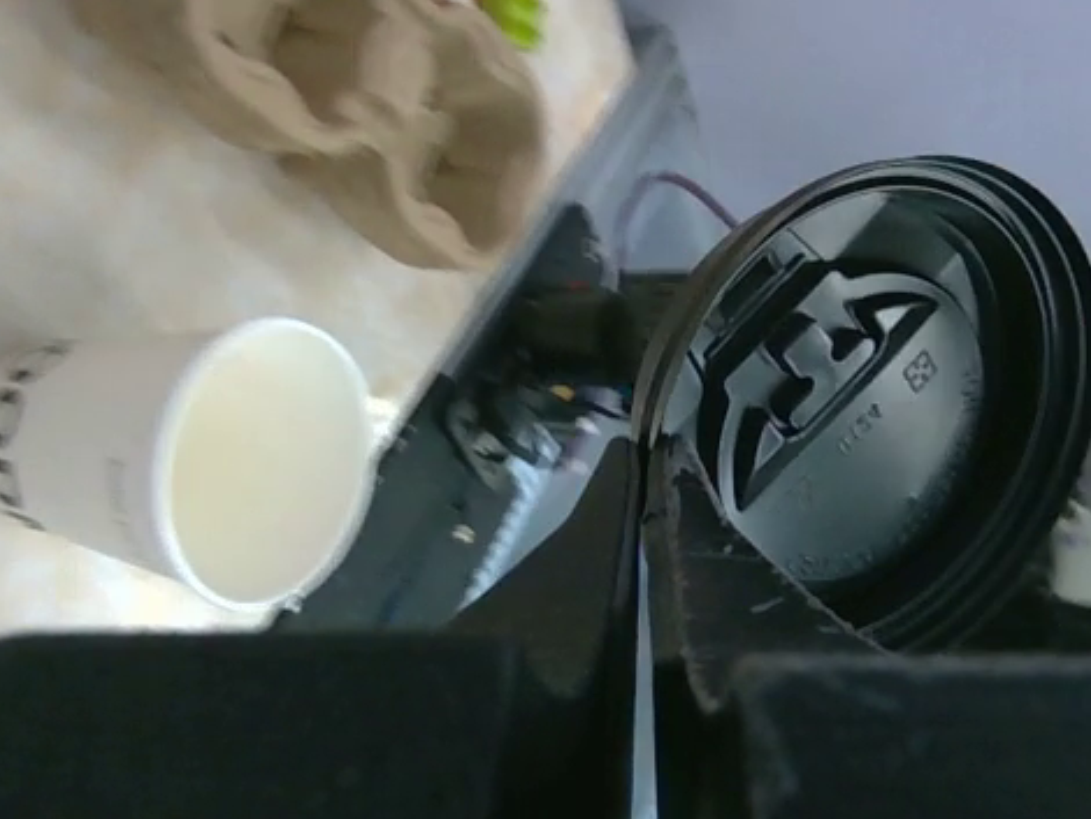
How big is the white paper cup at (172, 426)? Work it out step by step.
Actual span ≈ 13.0 cm
Opposite edges: (8, 357), (365, 507)
Span in the image = √((365 − 8)² + (507 − 357)²) = 387 px
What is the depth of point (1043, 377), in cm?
18.4
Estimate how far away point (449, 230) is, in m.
0.439
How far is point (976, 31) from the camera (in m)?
0.733
